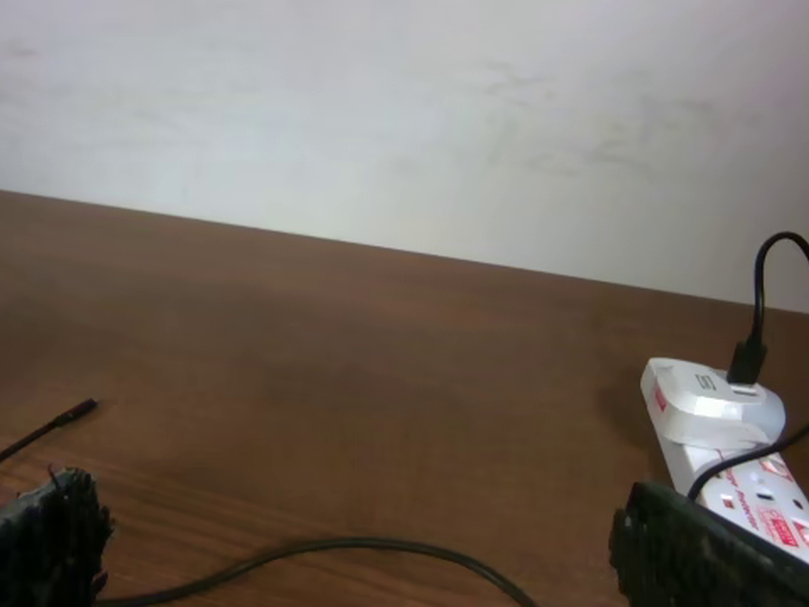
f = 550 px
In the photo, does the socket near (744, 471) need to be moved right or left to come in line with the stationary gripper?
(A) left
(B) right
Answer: A
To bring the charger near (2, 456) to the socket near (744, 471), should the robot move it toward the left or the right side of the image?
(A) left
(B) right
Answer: B
